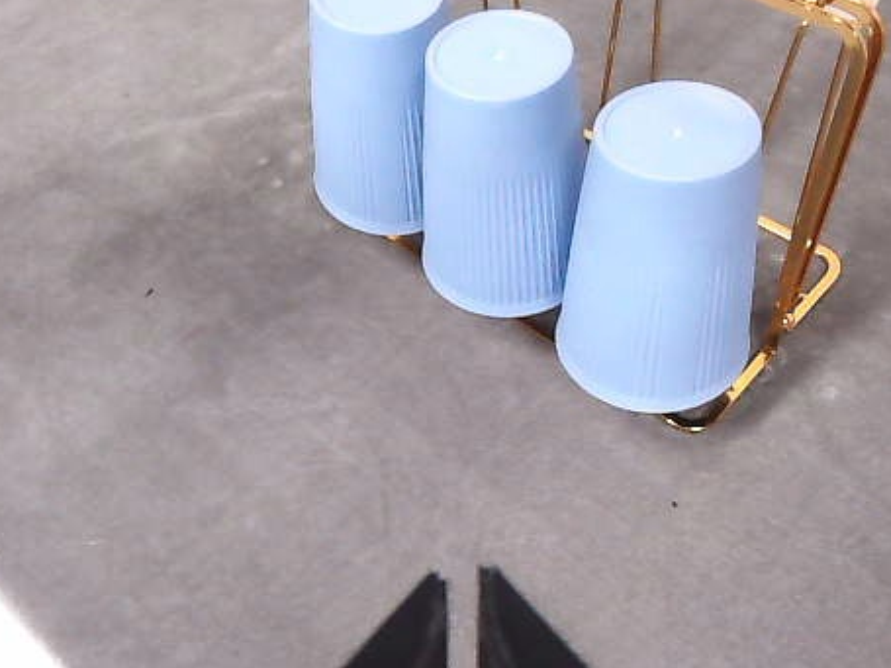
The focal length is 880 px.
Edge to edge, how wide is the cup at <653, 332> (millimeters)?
63 mm.
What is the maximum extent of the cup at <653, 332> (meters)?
0.12 m.
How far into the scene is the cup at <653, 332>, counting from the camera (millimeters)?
323 mm.
